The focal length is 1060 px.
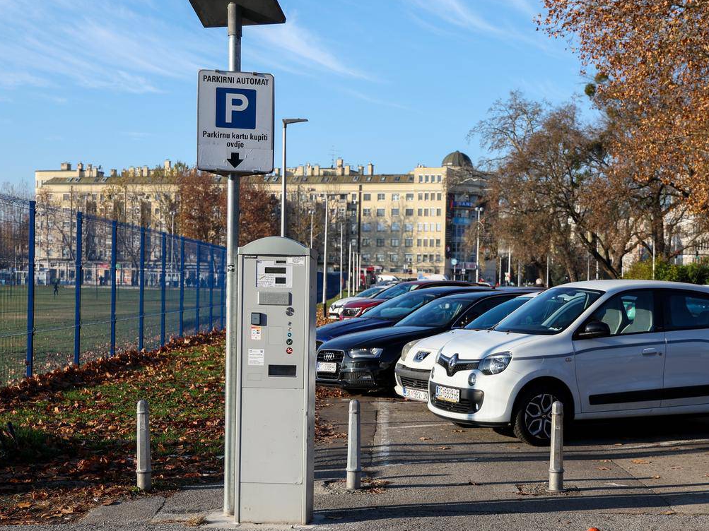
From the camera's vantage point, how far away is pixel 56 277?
16207 mm

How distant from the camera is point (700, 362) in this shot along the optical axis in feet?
38.0

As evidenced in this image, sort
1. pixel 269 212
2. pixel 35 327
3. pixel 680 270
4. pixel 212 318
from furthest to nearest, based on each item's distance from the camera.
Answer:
pixel 269 212, pixel 680 270, pixel 212 318, pixel 35 327

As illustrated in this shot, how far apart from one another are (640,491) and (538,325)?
311cm

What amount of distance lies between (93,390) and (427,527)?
8.50m

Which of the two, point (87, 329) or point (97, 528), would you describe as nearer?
point (97, 528)

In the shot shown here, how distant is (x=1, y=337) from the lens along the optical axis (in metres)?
13.4

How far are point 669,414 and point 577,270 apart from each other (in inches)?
2221

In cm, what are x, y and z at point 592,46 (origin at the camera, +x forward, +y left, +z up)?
(2864, -649, 601)

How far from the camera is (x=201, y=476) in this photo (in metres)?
9.19

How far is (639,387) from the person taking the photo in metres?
11.2

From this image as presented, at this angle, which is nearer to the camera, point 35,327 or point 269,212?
point 35,327

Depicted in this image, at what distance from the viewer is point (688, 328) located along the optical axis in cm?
1164

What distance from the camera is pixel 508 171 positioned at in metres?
57.5

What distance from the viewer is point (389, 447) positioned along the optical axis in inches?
428

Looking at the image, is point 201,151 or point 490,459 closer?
point 201,151

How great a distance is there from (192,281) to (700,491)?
809 inches

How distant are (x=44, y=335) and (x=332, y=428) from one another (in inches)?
645

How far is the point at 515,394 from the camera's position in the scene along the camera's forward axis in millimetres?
10649

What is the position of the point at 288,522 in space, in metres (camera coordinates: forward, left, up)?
(7.42, 0.45, -1.78)

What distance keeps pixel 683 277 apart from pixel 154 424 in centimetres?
5094

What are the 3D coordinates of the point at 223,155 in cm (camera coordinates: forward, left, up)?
(782, 95, 80)

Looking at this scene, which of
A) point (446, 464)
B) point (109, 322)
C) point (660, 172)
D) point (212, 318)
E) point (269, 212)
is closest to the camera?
point (446, 464)
